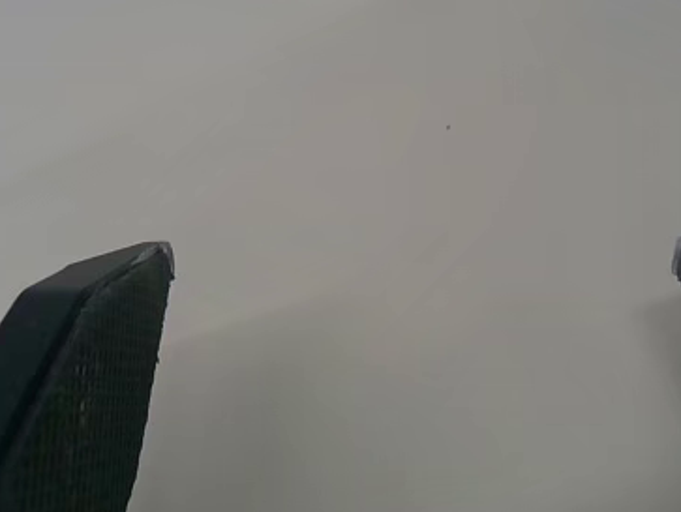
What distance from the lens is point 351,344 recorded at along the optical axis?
0.12 meters

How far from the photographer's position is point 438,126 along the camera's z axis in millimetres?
151

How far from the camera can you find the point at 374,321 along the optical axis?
0.12m

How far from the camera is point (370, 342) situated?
0.12 meters

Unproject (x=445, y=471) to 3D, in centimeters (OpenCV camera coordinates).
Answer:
(1.4, 2.9, 10.1)

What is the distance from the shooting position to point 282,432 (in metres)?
0.10

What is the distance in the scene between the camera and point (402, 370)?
0.366ft

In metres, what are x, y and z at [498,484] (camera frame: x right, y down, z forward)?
(0.021, 0.030, 0.099)

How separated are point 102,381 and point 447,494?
0.05 m

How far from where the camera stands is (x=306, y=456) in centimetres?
10.3

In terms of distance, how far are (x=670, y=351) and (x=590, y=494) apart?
25 millimetres

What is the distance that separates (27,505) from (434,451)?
5.6cm

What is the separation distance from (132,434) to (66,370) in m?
0.02

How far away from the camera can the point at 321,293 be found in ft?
0.40

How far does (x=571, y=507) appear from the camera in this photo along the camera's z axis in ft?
0.32

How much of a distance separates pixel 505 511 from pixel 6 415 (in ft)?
0.20

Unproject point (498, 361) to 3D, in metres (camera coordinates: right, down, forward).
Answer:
(0.023, 0.015, 0.110)

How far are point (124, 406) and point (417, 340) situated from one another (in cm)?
4.7
